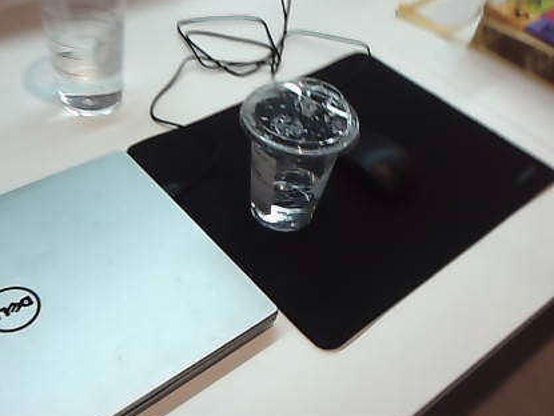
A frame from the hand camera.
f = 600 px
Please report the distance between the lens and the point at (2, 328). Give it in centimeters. Approx. 41.8 cm.
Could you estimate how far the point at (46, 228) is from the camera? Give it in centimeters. Approx. 48.7 cm.
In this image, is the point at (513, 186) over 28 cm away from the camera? Yes.
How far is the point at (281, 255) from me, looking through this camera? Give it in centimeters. Approx. 52.9 cm.
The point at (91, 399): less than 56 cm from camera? Yes.
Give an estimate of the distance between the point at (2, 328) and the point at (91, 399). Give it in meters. Approx. 0.086 m.
